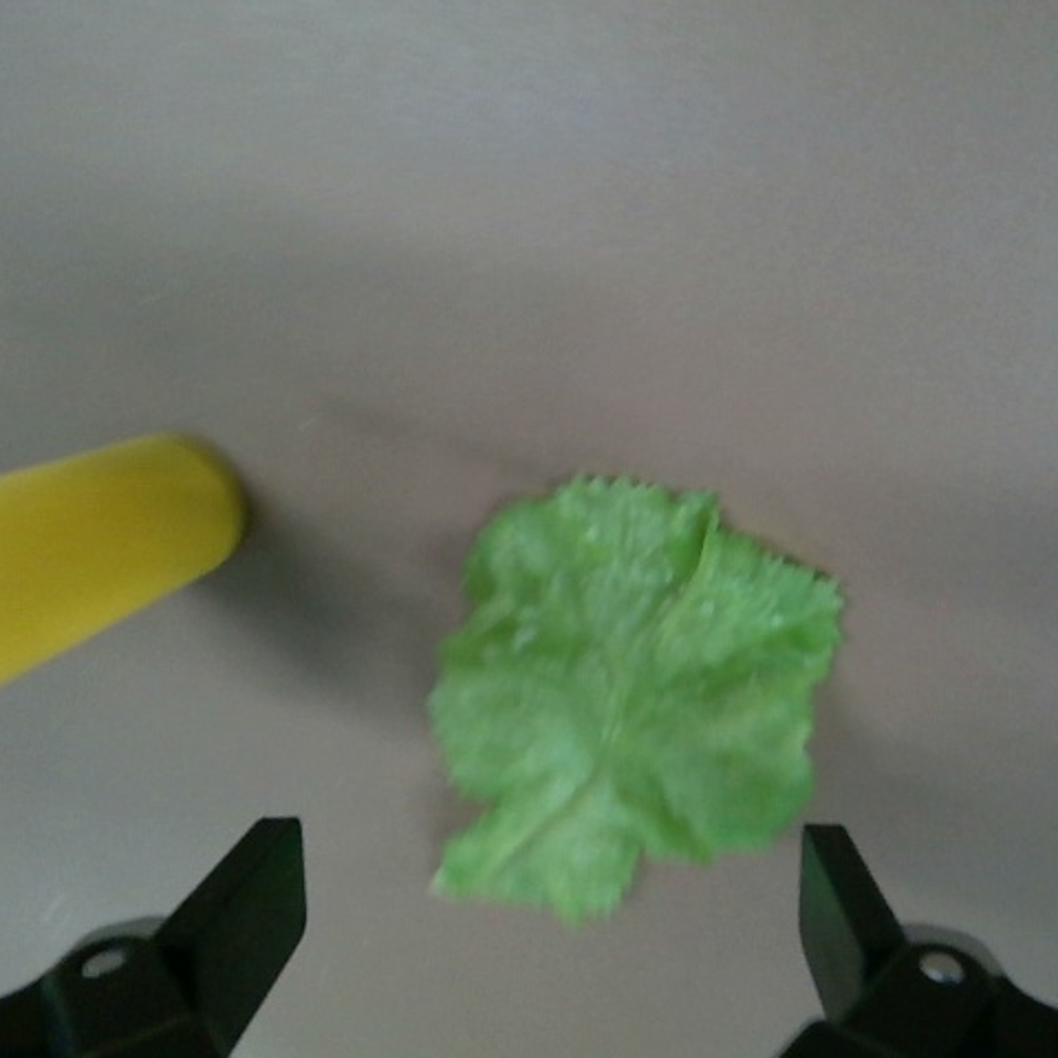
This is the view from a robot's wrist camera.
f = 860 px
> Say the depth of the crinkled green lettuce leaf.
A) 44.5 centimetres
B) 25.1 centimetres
B
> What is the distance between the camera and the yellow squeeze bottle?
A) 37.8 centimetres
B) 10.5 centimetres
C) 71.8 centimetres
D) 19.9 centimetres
D
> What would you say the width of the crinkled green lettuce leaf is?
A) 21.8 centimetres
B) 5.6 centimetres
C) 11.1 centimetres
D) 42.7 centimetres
C
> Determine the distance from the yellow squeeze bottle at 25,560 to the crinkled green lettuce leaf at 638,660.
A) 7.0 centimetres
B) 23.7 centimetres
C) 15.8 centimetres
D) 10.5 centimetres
C
